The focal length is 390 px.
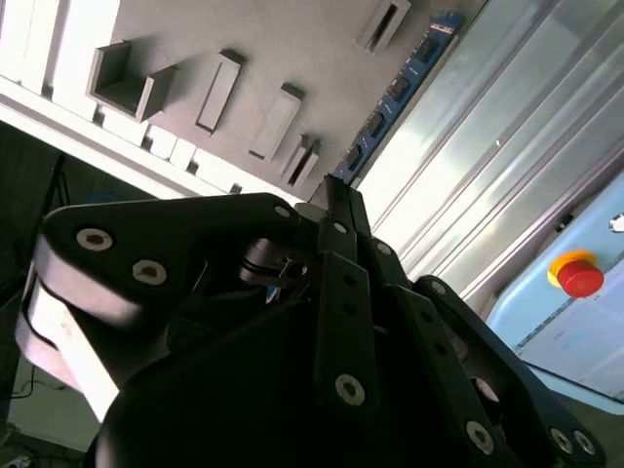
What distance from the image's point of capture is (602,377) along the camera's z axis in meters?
0.384

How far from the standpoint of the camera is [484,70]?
10.60 inches

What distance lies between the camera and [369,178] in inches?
12.41

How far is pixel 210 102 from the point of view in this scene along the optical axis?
0.897ft

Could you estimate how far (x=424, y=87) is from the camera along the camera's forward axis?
276 millimetres

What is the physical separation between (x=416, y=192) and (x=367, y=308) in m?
0.247

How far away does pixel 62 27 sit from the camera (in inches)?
10.46

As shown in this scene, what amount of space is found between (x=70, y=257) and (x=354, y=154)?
0.408 ft

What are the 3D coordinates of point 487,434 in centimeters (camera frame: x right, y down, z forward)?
(3.2, 3.7, 7.0)

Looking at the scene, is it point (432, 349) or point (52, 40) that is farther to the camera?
point (52, 40)

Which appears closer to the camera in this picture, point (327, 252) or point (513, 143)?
point (327, 252)

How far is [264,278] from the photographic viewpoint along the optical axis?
0.369 ft

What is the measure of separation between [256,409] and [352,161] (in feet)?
0.410

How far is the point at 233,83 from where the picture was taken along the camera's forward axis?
267mm

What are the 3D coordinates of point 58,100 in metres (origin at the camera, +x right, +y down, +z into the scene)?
(-0.193, -0.100, 0.293)

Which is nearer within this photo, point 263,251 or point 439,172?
point 263,251

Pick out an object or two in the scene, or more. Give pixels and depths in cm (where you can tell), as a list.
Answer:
- ram (396,94)
- desk (506,127): 28.9 cm
- tray (292,48): 26.1 cm

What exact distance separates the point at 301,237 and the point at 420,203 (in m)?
0.227
